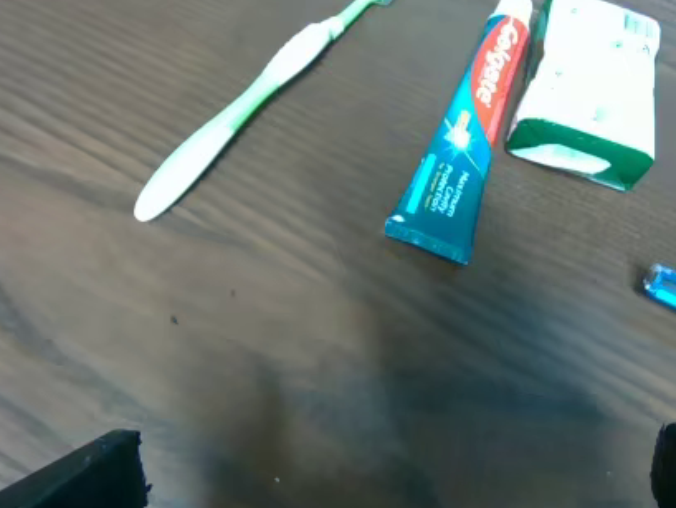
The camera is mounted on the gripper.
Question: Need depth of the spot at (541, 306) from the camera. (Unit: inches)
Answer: About 7.6 in.

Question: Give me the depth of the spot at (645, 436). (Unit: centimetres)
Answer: Looks like 17.2 cm.

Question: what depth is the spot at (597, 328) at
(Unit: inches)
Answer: Approximately 7.5 in.

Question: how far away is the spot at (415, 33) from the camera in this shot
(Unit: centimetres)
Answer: It's roughly 26.0 cm from the lens.

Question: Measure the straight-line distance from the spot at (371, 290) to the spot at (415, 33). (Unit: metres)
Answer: Roughly 0.138 m in a straight line.

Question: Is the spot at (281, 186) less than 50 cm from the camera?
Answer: Yes

